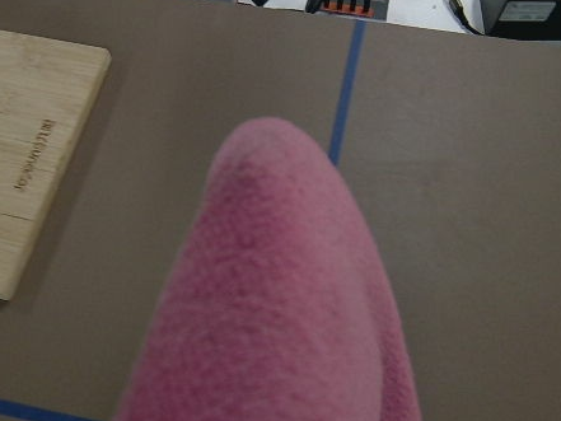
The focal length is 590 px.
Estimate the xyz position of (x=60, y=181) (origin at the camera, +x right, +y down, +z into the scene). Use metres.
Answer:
(-0.189, -0.025, 0.498)

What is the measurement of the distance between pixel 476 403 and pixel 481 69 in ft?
0.96

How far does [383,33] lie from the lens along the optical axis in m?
0.56

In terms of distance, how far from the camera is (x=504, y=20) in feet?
2.13

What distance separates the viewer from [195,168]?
50.5cm

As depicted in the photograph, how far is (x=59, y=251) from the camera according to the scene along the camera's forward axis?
1.564 ft

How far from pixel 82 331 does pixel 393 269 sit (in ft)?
0.82

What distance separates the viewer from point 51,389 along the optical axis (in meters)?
0.44

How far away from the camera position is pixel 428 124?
522mm

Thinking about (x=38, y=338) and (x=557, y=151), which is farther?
(x=557, y=151)

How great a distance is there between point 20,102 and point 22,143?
0.04 meters

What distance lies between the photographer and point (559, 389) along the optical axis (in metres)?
0.44

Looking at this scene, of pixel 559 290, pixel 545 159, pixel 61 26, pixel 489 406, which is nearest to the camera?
pixel 489 406

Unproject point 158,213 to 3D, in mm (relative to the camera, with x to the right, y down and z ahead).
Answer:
(-102, 2, 489)

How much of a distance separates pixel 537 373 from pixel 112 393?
31.4 centimetres

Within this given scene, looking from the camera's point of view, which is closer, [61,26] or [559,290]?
[559,290]

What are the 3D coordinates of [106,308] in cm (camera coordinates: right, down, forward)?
(-13.7, 7.7, 46.0)

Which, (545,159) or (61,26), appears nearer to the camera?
(545,159)

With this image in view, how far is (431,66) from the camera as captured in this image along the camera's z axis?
0.54 meters

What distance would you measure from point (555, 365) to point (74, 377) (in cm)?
35.8

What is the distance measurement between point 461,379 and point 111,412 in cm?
25.8

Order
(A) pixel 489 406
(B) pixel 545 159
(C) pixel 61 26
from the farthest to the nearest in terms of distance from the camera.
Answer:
(C) pixel 61 26 > (B) pixel 545 159 > (A) pixel 489 406

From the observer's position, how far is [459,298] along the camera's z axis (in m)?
0.47
